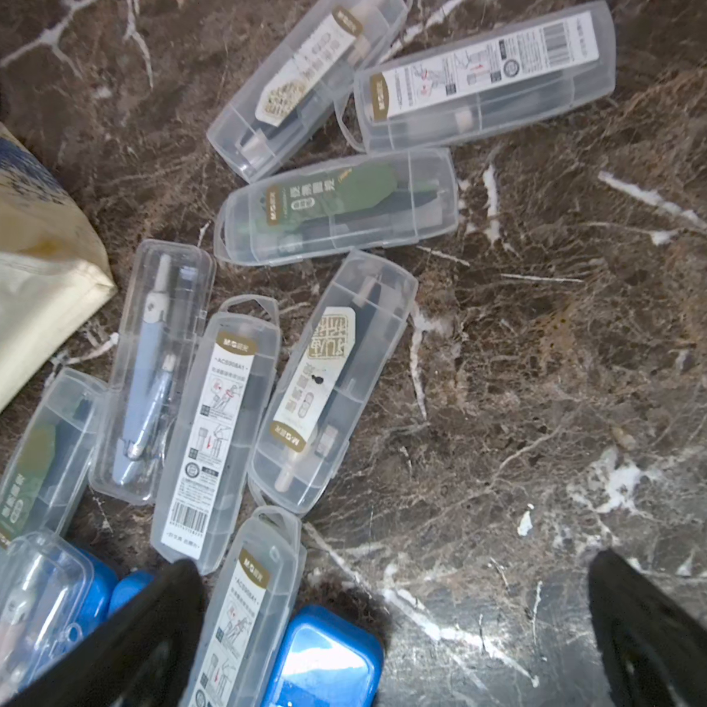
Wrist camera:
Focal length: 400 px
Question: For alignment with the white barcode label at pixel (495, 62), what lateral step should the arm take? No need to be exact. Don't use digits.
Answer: forty-eight millimetres to the right

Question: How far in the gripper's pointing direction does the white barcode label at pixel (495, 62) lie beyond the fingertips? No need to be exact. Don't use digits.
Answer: one hundred seventy millimetres

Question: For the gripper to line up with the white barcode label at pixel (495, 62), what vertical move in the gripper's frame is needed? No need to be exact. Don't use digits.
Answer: one hundred nineteen millimetres up

